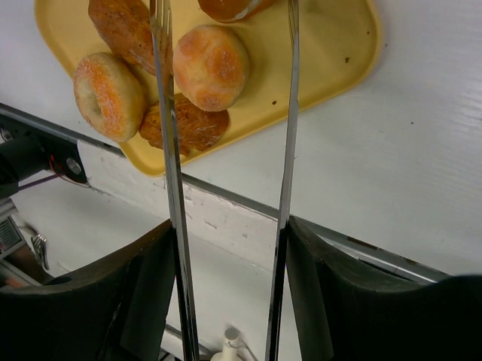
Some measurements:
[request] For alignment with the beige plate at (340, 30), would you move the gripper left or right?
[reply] Right
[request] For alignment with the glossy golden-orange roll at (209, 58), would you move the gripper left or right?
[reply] Left
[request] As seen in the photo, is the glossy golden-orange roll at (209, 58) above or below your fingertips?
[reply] Above
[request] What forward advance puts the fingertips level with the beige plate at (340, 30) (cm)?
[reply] 12.0 centimetres
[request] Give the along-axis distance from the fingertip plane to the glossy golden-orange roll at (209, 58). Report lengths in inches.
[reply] 5.0 inches
